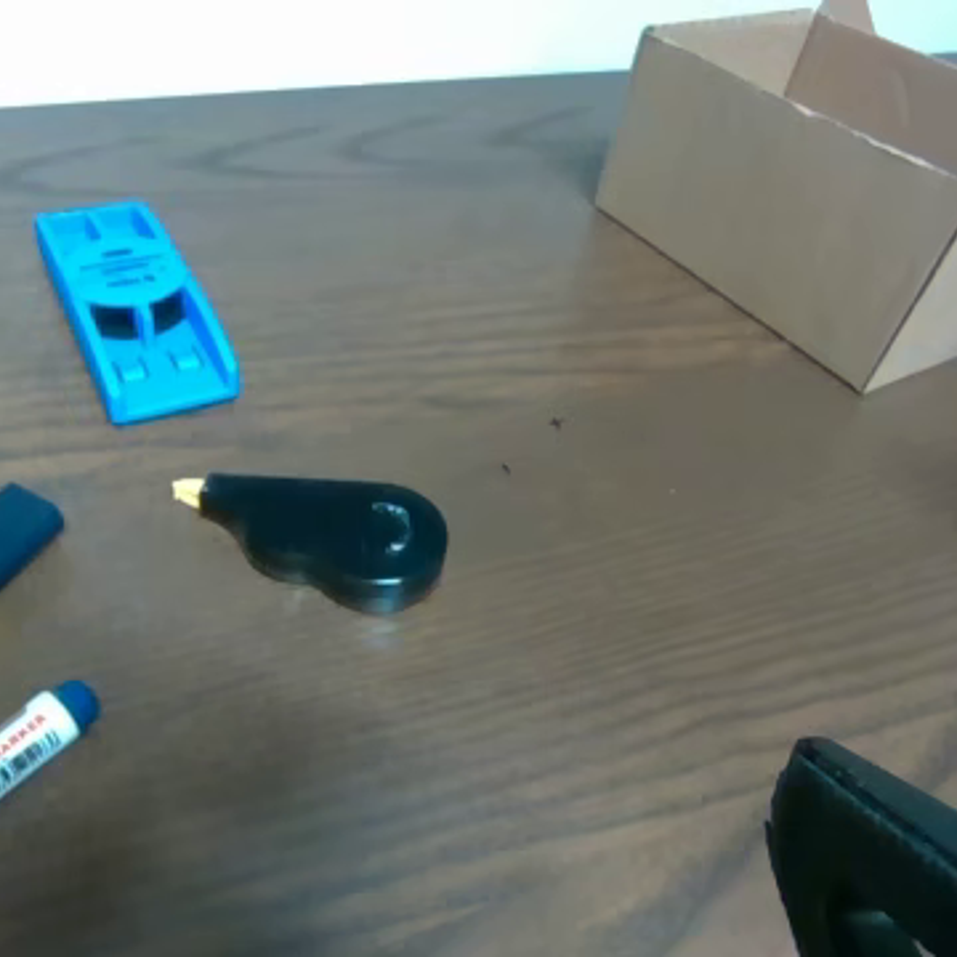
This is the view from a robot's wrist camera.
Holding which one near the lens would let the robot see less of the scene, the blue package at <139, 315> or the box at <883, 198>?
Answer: the box
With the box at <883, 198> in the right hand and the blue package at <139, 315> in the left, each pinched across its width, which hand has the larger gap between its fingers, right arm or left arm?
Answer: right arm
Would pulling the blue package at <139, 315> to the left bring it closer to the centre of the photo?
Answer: no
